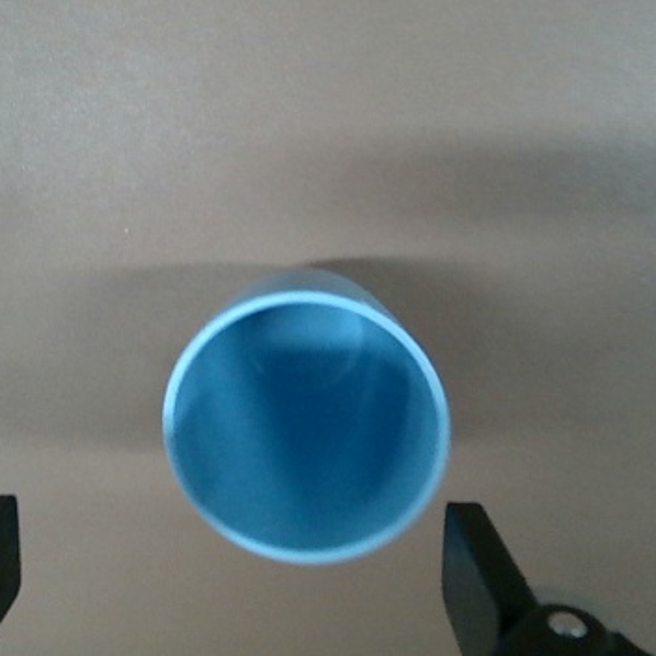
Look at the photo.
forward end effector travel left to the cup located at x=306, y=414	12.1 cm
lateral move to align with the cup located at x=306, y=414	2.1 cm to the right
